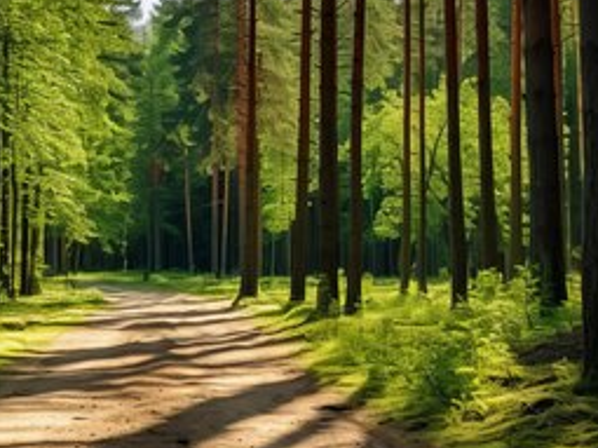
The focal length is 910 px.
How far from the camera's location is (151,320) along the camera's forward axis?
2480 cm

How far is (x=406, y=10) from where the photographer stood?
2944cm

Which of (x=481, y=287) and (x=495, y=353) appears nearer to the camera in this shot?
(x=495, y=353)

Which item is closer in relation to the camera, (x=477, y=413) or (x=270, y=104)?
(x=477, y=413)

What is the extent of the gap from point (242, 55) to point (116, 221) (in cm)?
3128

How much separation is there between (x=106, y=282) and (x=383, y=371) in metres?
48.5

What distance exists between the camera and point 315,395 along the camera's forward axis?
12269 millimetres

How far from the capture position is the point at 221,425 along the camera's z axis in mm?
9532

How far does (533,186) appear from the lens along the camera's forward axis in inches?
636

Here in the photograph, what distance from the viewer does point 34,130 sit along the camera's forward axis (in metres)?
26.2

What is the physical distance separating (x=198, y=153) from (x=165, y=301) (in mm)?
28361

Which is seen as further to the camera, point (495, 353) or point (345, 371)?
point (345, 371)

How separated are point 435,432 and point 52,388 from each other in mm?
5271

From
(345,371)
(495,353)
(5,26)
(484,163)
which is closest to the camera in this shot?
(495,353)

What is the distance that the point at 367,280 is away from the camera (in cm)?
4383

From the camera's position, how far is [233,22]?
37328 millimetres

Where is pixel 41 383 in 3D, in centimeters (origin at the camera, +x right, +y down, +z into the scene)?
(-366, 227, 1262)

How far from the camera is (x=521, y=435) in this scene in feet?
29.5

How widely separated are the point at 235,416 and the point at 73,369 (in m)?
5.01

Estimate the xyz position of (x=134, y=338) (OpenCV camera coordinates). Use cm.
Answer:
(-351, 246, 1928)

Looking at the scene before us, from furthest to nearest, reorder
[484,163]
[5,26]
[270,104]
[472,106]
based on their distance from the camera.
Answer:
[472,106], [270,104], [5,26], [484,163]

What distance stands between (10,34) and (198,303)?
12.4 m

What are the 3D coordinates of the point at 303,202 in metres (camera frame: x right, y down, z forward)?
(0.08, -0.58, 25.52)
